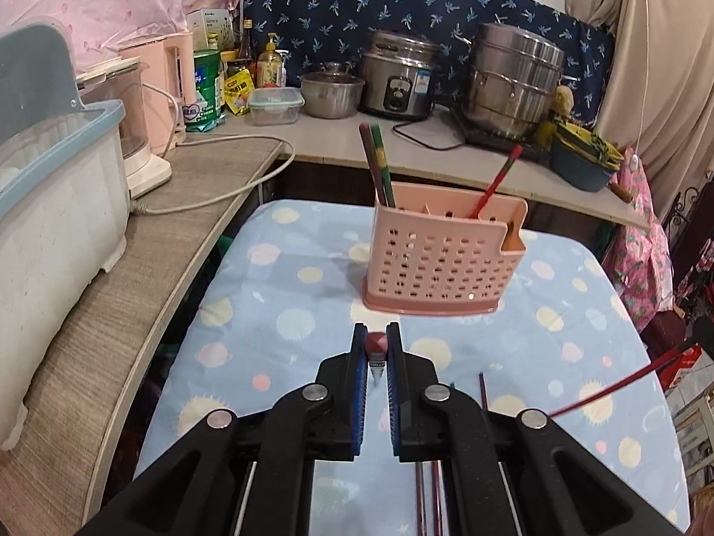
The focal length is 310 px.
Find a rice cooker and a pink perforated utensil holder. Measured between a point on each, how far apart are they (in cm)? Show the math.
Rice cooker: pixel (401, 78), depth ≈ 78.0 cm
Pink perforated utensil holder: pixel (439, 259), depth ≈ 33.2 cm
Offset in the image plane ≈ 48.9 cm
Depth offset = 78.0 - 33.2 = 44.8 cm
Total distance = sqrt(offset in the image plane^2 + depth offset^2) = sqrt(48.9^2 + 44.8^2) = 66.3 cm
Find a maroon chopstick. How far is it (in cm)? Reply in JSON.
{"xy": [377, 343], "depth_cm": 11.5}
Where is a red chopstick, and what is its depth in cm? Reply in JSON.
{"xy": [498, 180], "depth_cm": 34.3}
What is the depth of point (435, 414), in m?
0.070
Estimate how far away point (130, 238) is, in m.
0.321
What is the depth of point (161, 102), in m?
0.450
